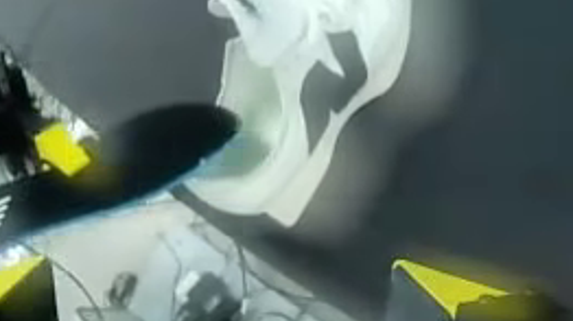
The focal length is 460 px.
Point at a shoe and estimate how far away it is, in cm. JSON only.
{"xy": [311, 64], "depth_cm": 35.5}
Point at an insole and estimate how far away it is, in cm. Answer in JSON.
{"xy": [90, 173], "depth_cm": 31.7}
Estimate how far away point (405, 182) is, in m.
0.36
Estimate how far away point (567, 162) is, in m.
0.29
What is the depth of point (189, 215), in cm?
139.6
